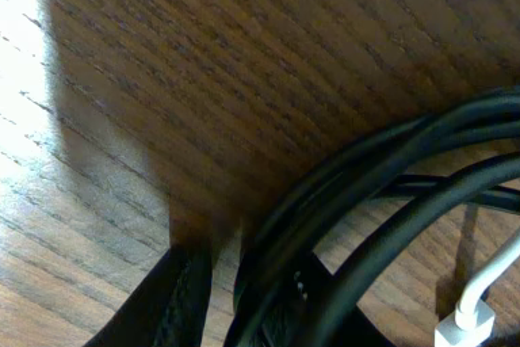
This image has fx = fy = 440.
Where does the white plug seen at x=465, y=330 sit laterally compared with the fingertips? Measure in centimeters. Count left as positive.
-5.2
